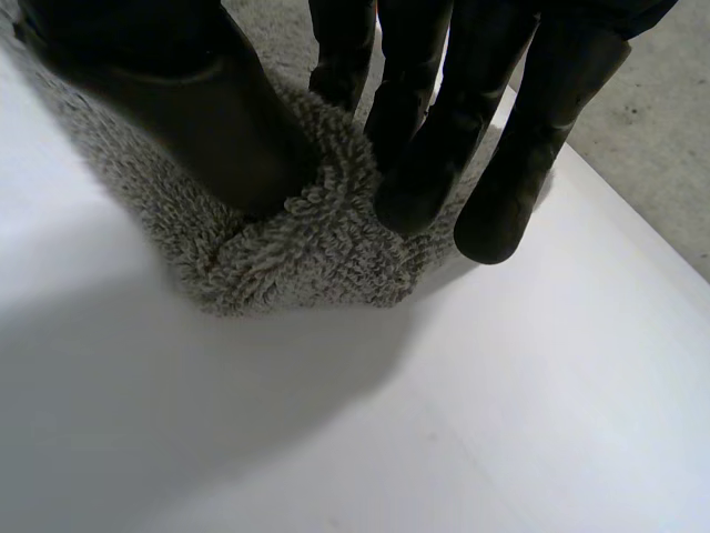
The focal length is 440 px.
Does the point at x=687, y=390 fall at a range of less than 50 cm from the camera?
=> yes
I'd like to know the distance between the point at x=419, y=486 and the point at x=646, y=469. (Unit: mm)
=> 135 mm
